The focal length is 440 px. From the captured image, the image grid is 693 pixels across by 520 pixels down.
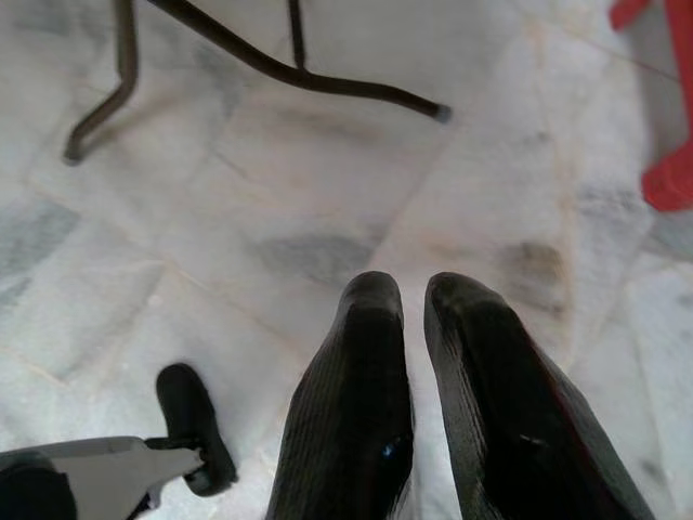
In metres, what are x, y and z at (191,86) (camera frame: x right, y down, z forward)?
(-0.275, -0.302, 0.765)

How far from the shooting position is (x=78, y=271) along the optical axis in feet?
2.36

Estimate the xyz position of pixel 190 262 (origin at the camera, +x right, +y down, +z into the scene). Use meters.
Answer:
(-0.252, 0.010, 0.698)

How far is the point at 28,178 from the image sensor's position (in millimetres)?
775

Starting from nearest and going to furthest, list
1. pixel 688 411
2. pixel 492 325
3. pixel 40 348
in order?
pixel 492 325 < pixel 688 411 < pixel 40 348

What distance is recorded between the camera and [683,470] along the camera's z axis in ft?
2.00

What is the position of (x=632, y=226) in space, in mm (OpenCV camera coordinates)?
(432, -45, 653)

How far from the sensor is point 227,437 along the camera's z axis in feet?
2.14

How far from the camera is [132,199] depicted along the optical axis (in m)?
0.73

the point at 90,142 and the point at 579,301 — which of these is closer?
the point at 579,301

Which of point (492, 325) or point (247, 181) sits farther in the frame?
point (247, 181)

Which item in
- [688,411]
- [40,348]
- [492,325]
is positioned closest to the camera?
[492,325]

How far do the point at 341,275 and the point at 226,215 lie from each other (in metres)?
0.21

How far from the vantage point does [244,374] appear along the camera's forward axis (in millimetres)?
662

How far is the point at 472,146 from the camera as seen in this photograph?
689 mm

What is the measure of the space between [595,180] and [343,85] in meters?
0.41

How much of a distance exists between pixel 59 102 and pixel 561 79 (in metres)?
0.90

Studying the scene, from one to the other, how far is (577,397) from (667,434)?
730mm

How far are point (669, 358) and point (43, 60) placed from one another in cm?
120.9

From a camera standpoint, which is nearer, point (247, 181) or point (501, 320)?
point (501, 320)

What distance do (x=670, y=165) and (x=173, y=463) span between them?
762 mm

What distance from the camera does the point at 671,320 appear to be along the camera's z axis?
63.1 centimetres

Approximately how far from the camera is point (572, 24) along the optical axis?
2.339 ft
